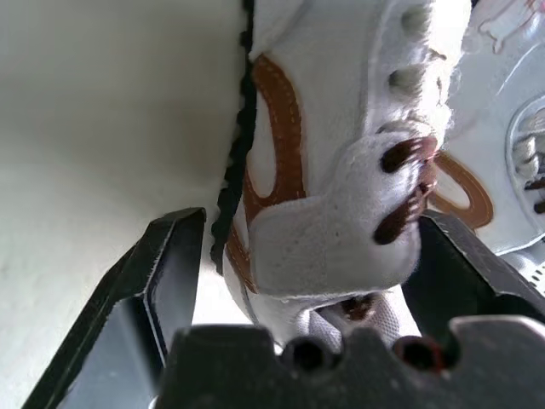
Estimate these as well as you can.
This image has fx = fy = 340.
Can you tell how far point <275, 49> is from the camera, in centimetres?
8.1 cm.
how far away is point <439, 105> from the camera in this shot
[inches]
2.7 in.
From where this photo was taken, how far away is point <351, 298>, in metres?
0.076 m.
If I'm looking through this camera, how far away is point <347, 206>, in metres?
0.065 m.
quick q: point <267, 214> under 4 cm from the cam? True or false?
False.
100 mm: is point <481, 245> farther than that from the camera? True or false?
False.
